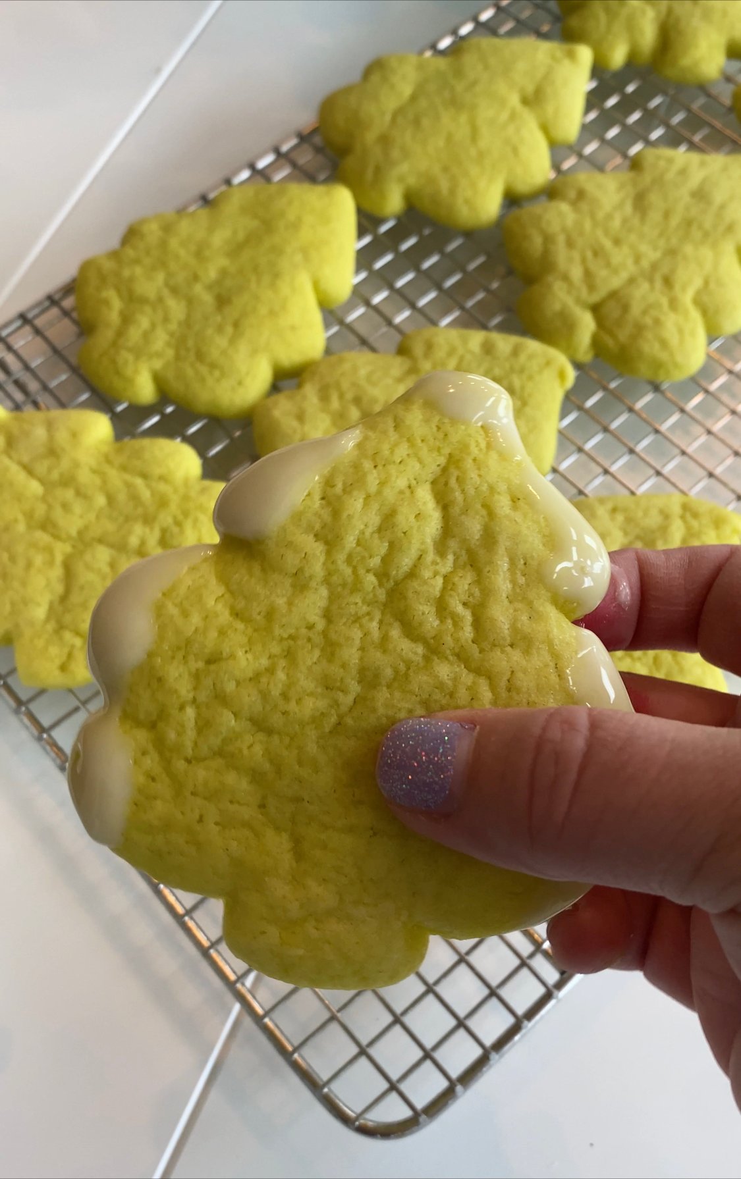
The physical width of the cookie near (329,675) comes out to 3.2 inches.
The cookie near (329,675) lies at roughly 7.1 inches from the camera.
